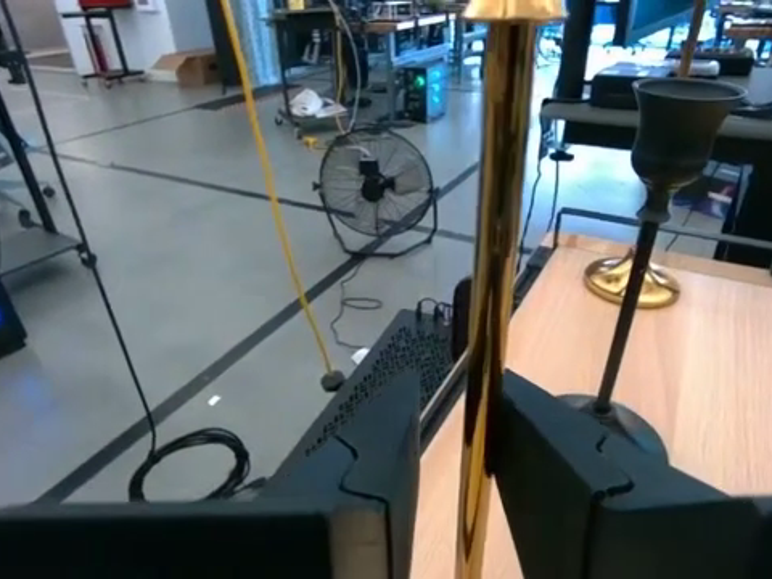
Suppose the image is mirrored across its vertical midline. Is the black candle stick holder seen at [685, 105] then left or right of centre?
Left.
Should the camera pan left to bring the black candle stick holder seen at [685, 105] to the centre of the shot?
No.
